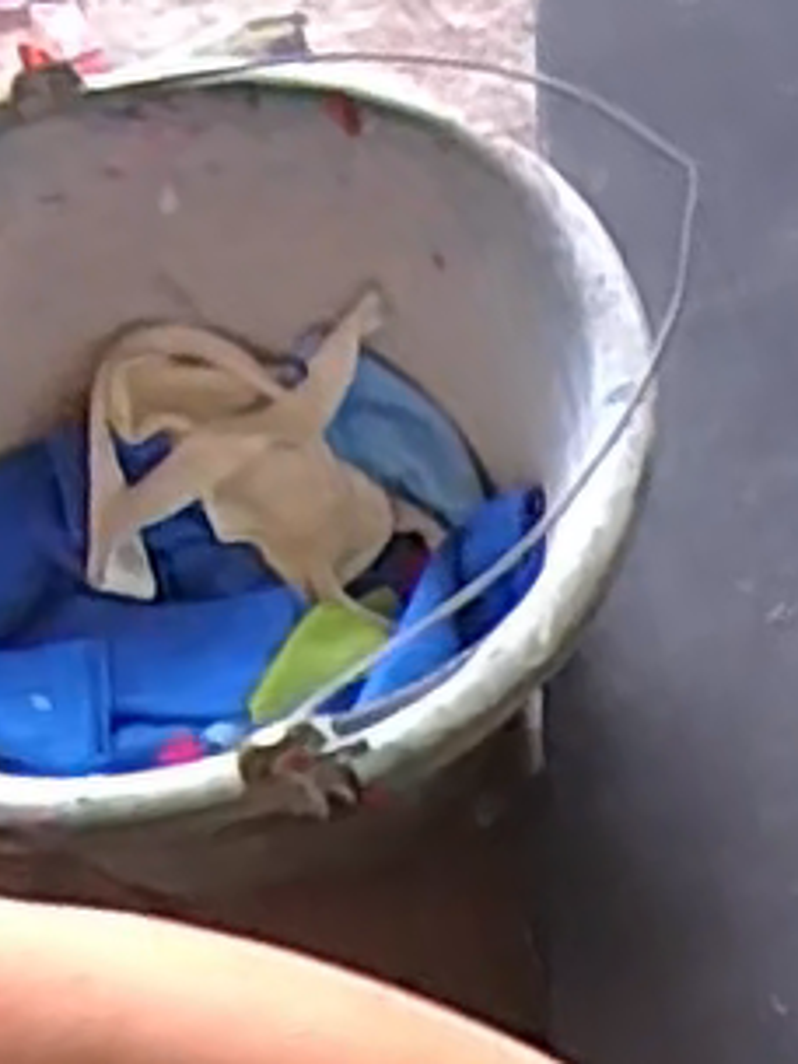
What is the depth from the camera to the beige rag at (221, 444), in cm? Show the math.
Edges: (87, 511), (396, 511)
Physical span across the line of sight ≈ 9.9 cm
Span in the image = 396 - 87 = 309 px
Focal length ≈ 1990 px
Depth = focal length · physical span / span in the image = 1990 · 9.9 / 309 = 63.8 cm
